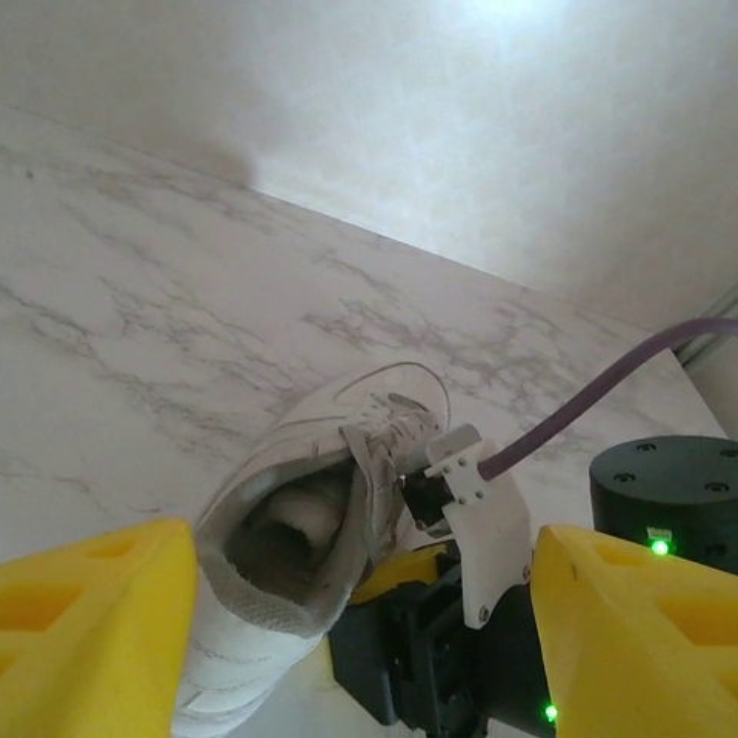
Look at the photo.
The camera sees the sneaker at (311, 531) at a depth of 0.281 meters.
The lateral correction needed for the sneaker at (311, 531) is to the left.
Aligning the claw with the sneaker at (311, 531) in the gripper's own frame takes 0.027 meters left and 0.132 meters down.
